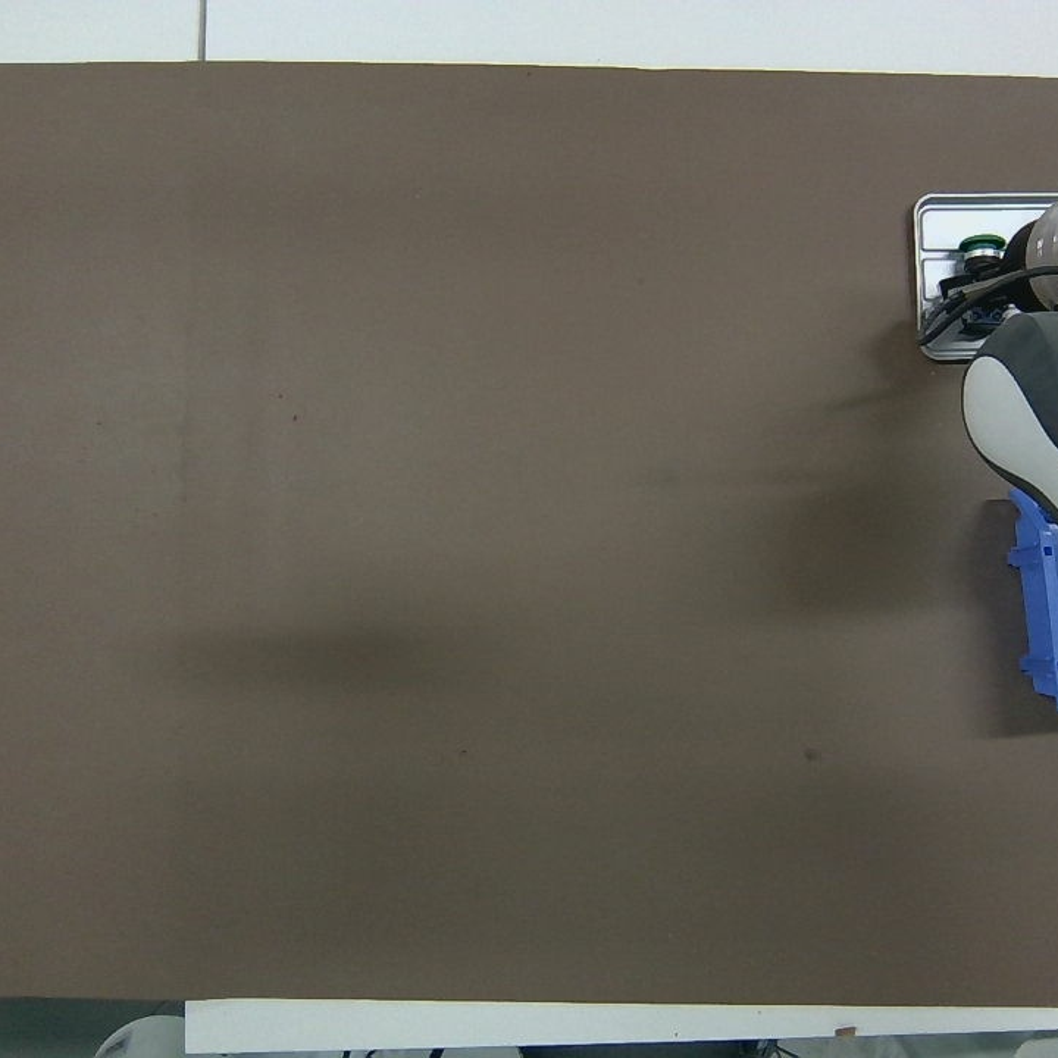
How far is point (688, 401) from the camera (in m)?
0.87
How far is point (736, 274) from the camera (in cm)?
87.6
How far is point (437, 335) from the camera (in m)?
0.87
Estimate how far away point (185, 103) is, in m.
0.88
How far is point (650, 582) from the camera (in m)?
0.85
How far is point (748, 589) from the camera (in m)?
0.85
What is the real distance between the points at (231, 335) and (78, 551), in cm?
22.1
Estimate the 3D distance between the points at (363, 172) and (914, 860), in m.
0.75
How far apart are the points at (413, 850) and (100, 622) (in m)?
0.32
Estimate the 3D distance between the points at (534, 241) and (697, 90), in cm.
19.6
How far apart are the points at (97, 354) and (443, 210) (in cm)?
31.9
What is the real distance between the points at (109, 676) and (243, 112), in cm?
49.8
